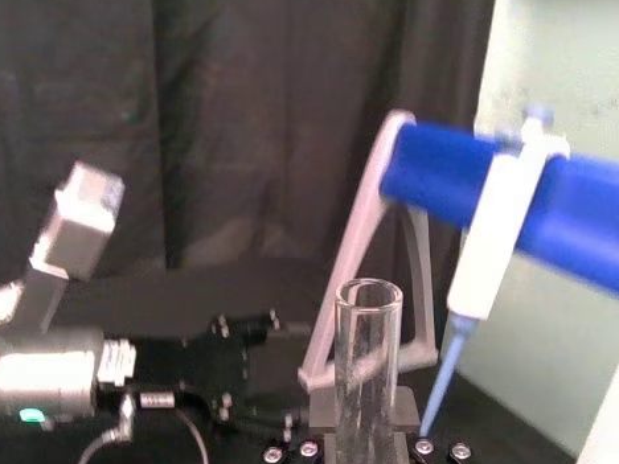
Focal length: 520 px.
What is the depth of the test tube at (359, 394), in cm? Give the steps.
True size ≈ 1.6 cm
Endpoints: (336, 394), (394, 395)
Size in the image = √((394 - 336)² + (395 - 394)²) = 58 px
Depth = focal length × true size / size in the image = 520 × 1.6 / 58 = 14.3 cm
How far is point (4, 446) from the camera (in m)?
0.419
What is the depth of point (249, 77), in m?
0.740
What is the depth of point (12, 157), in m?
0.636
